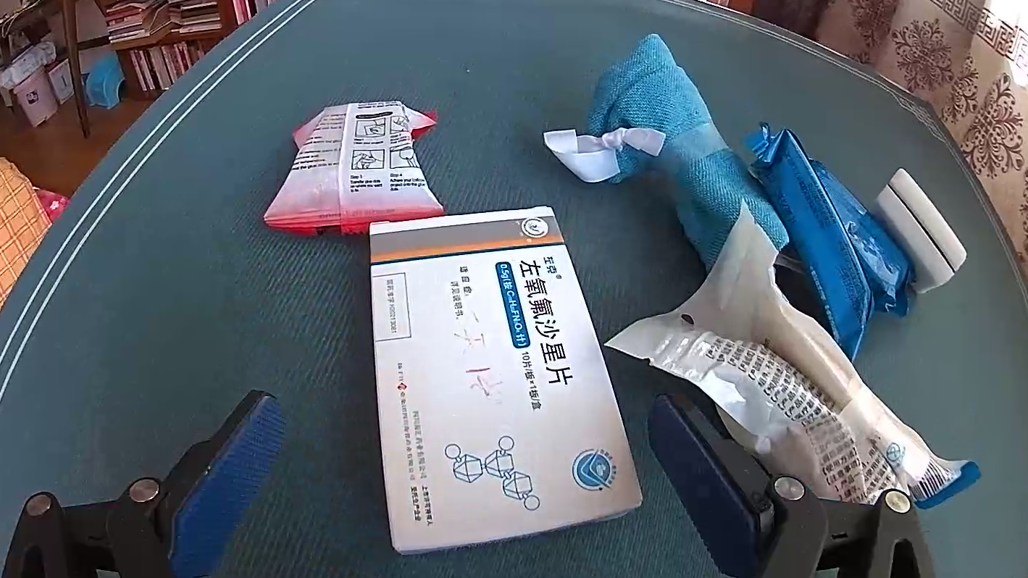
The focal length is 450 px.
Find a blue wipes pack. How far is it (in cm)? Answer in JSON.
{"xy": [826, 234], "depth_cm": 12.2}
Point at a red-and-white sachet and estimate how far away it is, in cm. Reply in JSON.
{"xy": [353, 171], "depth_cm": 15.3}
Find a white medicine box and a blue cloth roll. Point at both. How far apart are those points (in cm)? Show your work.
White medicine box: pixel (503, 378), depth: about 11.4 cm
Blue cloth roll: pixel (675, 145), depth: about 15.2 cm
Offset across the image: about 10.2 cm
Depth offset = 15.2 - 11.4 = 3.8 cm
Straight-line distance = sqrt(offset across the image^2 + depth offset^2) = sqrt(10.2^2 + 3.8^2) = 10.9 cm
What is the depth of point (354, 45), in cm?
26.1
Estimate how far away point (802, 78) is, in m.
0.278
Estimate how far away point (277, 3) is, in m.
0.320
